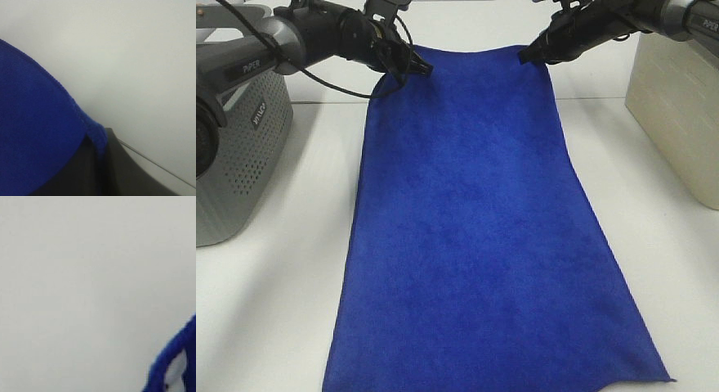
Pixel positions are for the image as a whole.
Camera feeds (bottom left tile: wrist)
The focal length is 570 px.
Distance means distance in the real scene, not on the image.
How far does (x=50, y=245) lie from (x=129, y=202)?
0.183 feet

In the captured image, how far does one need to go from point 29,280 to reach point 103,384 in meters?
0.087

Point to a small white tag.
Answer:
(176,374)

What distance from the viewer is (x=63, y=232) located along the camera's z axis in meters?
0.358

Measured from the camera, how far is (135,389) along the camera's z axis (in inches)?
11.20

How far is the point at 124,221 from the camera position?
0.351m

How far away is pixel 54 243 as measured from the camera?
0.355 meters

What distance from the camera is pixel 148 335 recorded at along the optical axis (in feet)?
0.987

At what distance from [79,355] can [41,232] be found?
3.69 inches

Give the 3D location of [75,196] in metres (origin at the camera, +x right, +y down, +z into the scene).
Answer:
(-0.014, -0.062, 0.373)

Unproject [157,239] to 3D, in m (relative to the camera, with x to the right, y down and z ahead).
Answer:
(0.035, -0.032, 0.336)

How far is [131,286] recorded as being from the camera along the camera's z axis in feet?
1.055

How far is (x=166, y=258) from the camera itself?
326mm

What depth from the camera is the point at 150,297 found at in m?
0.314

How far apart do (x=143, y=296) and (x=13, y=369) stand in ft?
0.267
